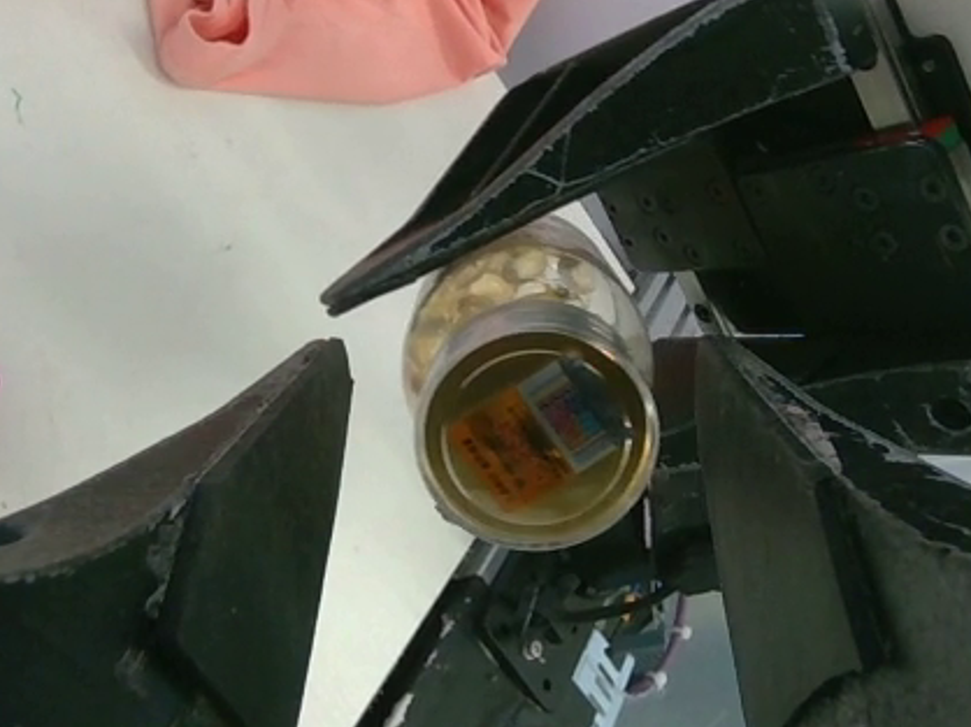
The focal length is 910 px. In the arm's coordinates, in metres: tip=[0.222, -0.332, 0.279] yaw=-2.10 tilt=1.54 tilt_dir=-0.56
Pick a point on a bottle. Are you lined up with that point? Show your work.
Bottle: at (526, 342)
Where the gripper would land if it went straight down: (517, 354)
Offset right in the picture ≈ -0.004 m
Offset up in the picture ≈ -0.001 m
Picture right, in the arm's axes = (cos(yaw), sin(yaw)) = (cos(-2.10), sin(-2.10)) = (-0.505, -0.863)
Picture up, in the arm's axes = (-sin(yaw), cos(yaw)) = (0.863, -0.505)
Move = offset right * picture right + offset up * picture up = -0.004 * (-0.505, -0.863) + (-0.001) * (0.863, -0.505) = (0.001, 0.004) m
New position = tip + move = (0.222, -0.332) + (0.001, 0.004) = (0.223, -0.328) m
Distance to move = sqrt(0.001^2 + 0.004^2) = 0.004 m
Lined up (within 0.02 m)? 0.004 < 0.02, so yes
